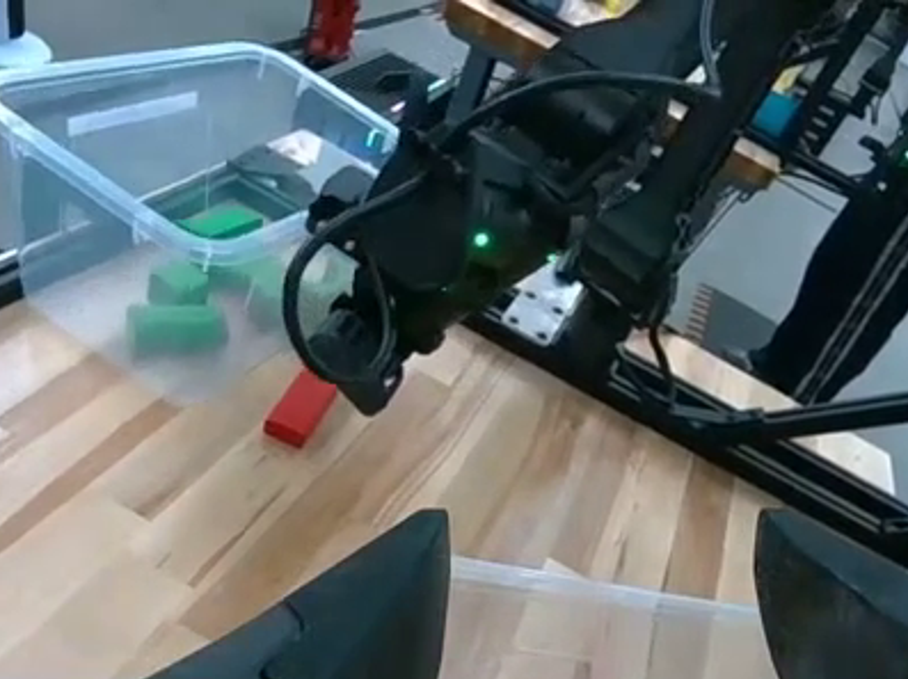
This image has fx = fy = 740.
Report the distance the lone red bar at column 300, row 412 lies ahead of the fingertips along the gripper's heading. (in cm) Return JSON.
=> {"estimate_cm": 39.2}
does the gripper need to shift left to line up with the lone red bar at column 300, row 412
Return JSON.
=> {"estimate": true}
